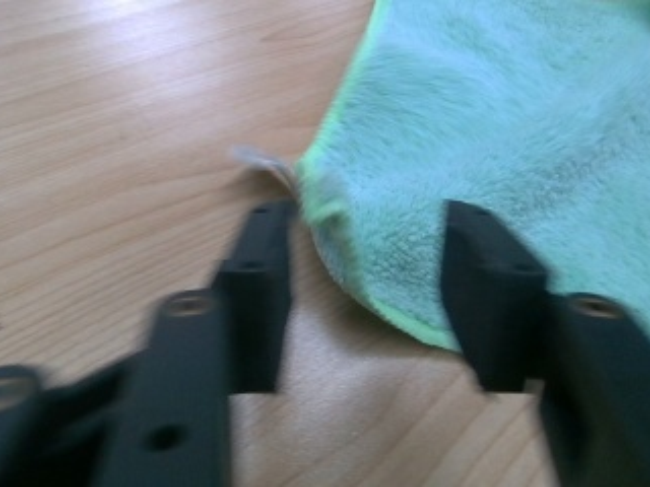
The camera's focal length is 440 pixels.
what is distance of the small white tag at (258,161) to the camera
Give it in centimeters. roughly 17.2 cm
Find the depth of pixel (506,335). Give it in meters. roughly 0.078 m
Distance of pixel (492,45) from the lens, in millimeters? roughly 221 mm
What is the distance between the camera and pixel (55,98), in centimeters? roughly 18.1 cm
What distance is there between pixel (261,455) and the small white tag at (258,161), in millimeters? roughly 105 mm
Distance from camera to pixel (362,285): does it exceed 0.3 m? no
